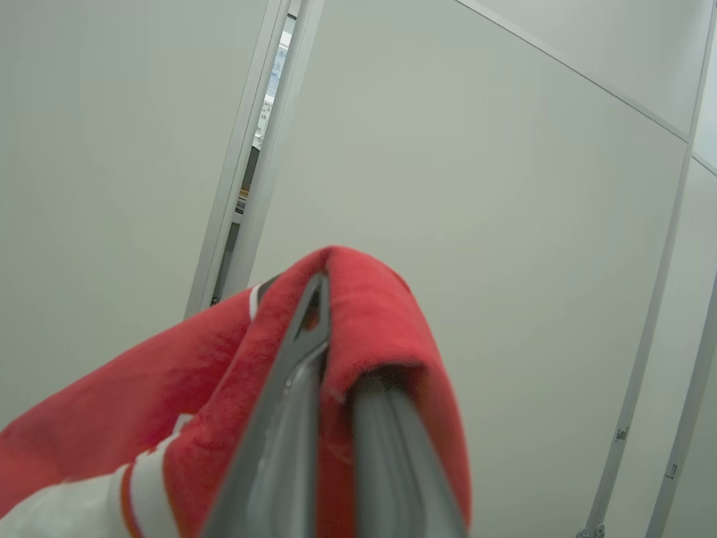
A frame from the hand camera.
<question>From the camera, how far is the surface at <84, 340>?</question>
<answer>about 47cm</answer>
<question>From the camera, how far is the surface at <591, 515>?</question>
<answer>about 100cm</answer>
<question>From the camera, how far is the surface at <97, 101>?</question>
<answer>about 45cm</answer>
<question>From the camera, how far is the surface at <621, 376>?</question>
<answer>about 101cm</answer>
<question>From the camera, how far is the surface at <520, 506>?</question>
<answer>about 91cm</answer>
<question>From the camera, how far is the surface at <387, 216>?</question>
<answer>about 64cm</answer>
